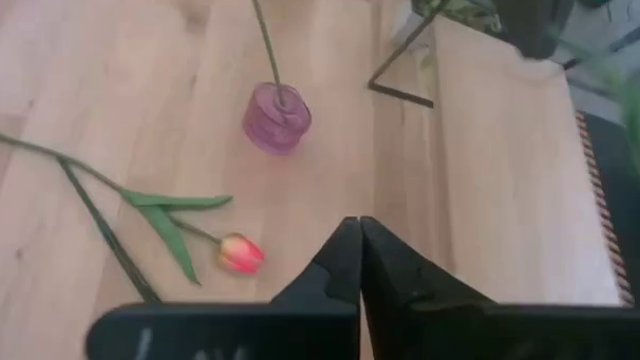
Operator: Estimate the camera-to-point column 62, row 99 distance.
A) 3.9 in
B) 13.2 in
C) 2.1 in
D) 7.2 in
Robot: B)
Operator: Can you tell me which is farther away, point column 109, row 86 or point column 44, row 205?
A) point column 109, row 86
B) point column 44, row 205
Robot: A)
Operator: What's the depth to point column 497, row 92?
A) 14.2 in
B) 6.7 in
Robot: A)
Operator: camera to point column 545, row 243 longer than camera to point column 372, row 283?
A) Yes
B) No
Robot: A)
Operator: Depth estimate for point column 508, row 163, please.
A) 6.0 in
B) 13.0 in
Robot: B)
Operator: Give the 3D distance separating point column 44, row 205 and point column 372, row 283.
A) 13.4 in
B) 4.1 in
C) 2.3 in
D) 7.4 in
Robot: A)
